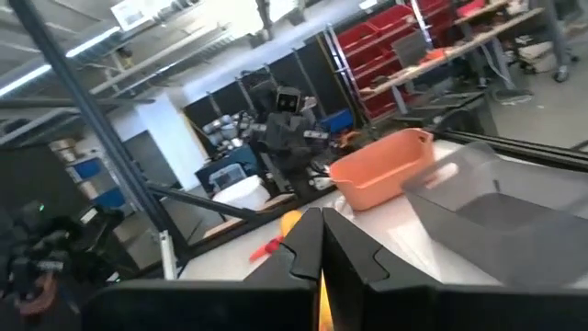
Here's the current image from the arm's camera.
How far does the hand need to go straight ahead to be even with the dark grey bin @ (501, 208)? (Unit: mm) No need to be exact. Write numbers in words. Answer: Two hundred sixty millimetres
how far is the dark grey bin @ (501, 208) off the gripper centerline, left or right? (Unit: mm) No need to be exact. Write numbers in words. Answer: Right two hundred sixty-eight millimetres
